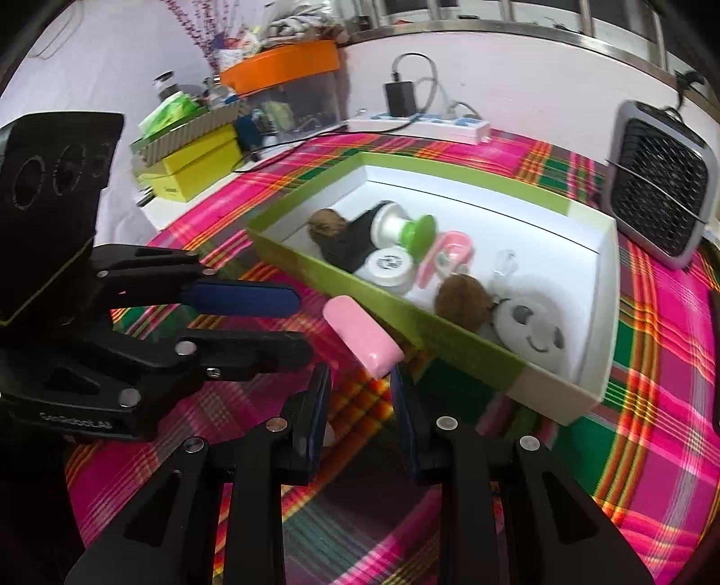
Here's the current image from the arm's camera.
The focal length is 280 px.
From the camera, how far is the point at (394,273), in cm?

Somewhere near 15.4 centimetres.

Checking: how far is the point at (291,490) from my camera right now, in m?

The point at (291,490) sits about 0.104 metres away.

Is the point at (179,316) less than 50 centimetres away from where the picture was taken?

Yes

